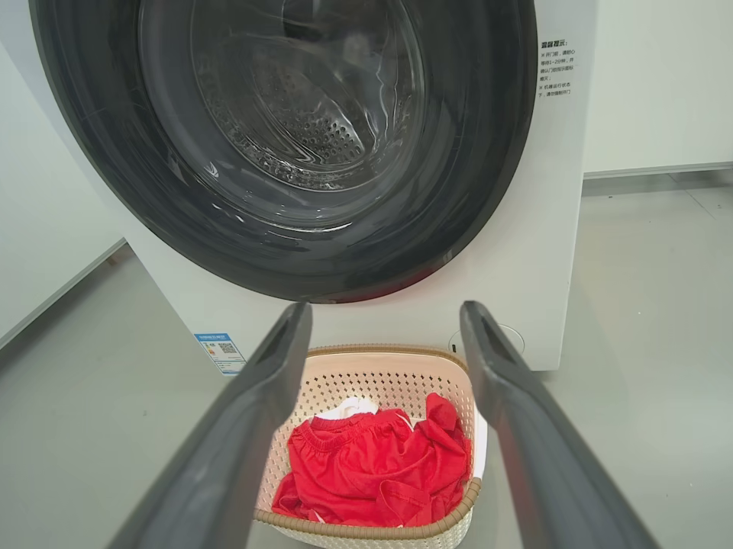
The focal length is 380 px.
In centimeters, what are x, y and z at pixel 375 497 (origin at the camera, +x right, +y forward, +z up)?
(1.1, 44.0, -27.6)

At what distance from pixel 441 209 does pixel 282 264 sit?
8.54 inches

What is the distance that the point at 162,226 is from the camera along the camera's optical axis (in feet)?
1.67

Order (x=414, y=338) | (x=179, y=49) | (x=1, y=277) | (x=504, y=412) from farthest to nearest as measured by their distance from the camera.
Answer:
(x=1, y=277), (x=414, y=338), (x=179, y=49), (x=504, y=412)

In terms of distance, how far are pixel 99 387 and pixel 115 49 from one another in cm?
74.9

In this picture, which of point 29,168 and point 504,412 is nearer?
point 504,412

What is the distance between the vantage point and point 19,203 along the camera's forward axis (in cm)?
91.3

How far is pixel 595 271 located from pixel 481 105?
0.59 m

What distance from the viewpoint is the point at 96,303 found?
3.673 feet

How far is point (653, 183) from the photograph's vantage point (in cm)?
103.1

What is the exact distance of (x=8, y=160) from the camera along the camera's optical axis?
87.9 cm

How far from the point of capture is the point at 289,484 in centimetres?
49.7

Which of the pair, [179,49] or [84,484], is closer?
[179,49]

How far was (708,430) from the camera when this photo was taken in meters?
0.44

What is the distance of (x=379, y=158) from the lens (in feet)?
1.48

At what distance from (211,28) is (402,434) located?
524 millimetres

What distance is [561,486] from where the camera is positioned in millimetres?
56

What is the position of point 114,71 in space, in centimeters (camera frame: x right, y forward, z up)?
(-26.0, 42.0, 21.1)

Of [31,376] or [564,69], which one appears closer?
[564,69]

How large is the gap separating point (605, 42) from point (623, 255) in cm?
47.2

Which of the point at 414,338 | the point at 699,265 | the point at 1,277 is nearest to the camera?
the point at 414,338

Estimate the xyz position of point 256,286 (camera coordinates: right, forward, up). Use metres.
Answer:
(-0.146, 0.518, -0.017)

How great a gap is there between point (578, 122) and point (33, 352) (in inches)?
54.25
